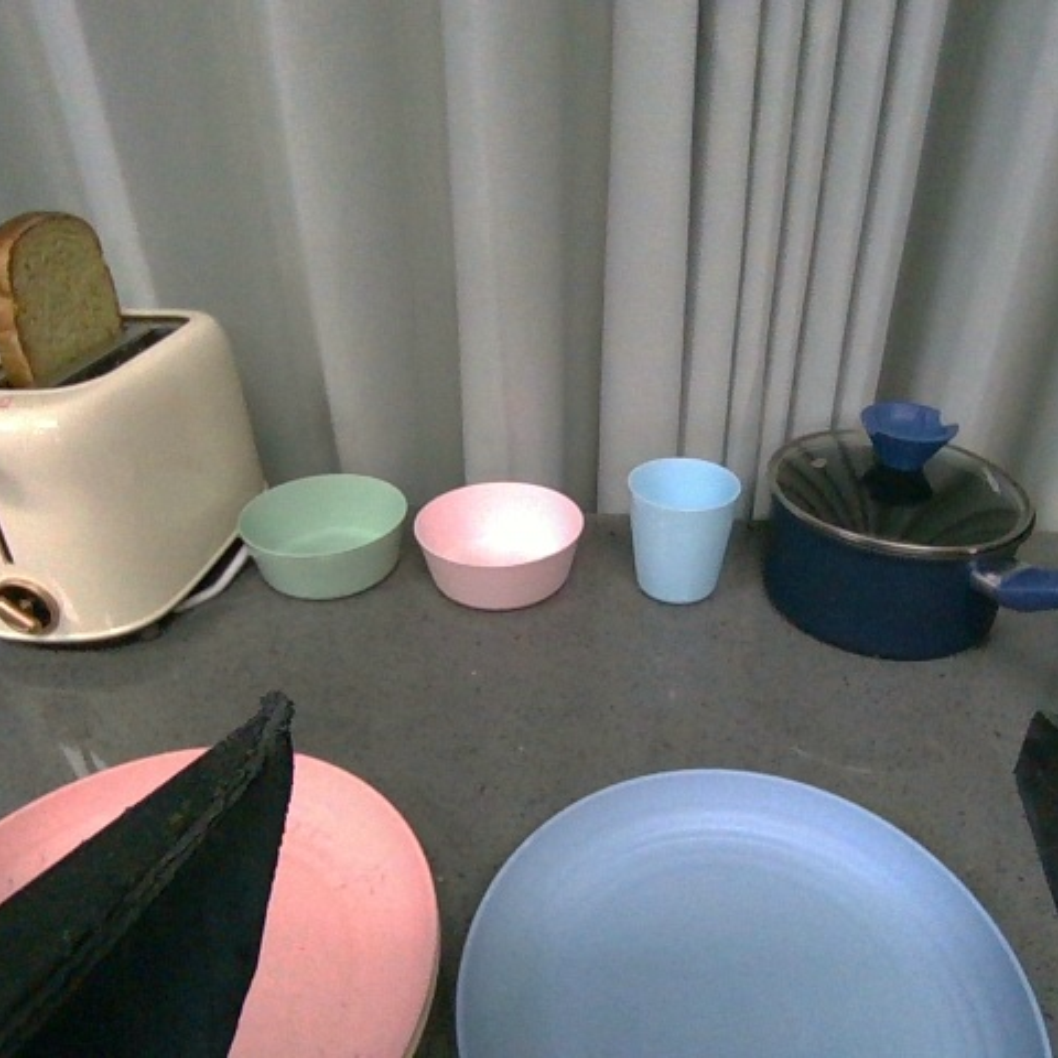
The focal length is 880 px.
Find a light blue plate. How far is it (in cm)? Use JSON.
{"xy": [741, 926], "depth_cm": 38.7}
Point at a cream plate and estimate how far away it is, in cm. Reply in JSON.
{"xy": [424, 997], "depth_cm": 33.3}
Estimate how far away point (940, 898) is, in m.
0.378
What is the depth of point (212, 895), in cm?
8.1
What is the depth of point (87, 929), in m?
0.065
